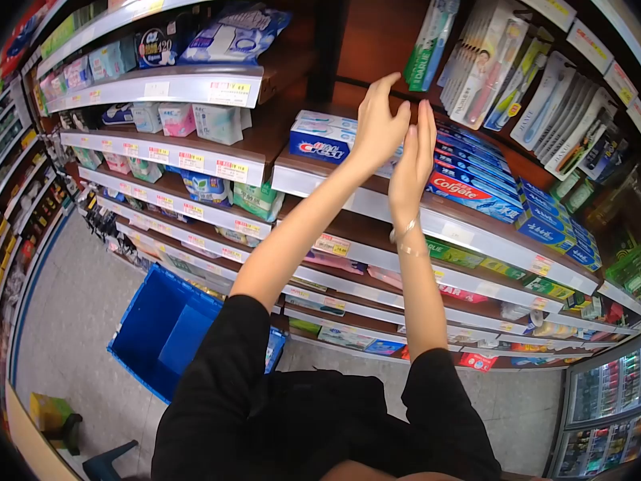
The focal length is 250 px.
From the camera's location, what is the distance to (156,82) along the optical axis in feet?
0.886

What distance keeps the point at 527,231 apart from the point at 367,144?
0.379m

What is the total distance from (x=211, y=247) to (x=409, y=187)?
24.20 inches

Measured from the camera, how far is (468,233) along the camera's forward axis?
0.373 metres

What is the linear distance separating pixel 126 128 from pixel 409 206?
0.689 m

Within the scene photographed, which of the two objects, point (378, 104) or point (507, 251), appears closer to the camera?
point (378, 104)

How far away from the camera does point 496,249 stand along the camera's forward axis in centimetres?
37.2

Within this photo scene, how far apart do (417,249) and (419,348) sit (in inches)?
6.48

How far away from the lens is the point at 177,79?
0.876 ft

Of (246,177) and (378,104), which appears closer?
(378,104)

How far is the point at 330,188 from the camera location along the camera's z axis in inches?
10.82

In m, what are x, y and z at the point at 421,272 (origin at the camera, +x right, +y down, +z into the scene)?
(0.143, 0.046, 0.331)

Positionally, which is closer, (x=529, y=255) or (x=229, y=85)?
(x=229, y=85)

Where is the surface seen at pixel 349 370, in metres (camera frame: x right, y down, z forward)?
(0.175, 0.802, 1.373)

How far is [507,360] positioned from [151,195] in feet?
6.679

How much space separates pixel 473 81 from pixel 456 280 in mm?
414

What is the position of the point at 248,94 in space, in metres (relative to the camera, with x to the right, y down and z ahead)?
(-0.094, -0.185, 0.267)

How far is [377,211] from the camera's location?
37.8cm

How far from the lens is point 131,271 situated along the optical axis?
4.956 ft

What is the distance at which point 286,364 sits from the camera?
4.225 feet

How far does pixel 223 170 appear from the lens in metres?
0.398
